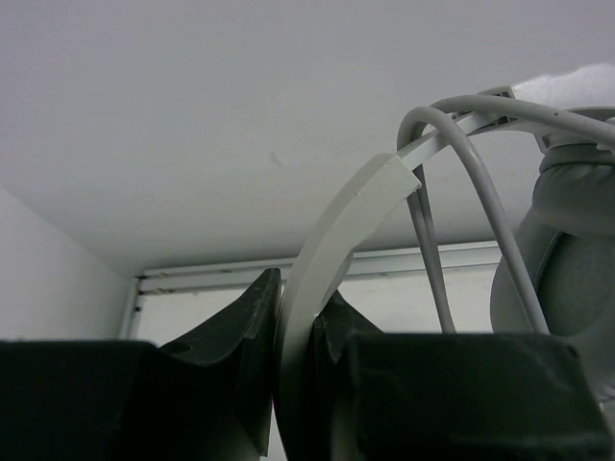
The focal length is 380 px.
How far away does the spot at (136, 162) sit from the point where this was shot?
48.0cm

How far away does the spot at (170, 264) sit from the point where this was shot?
68.5cm

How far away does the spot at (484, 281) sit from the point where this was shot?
57.5cm

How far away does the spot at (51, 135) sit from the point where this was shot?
44.2cm

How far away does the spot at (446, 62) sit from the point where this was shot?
37.1cm

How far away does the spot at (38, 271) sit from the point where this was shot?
53.1cm

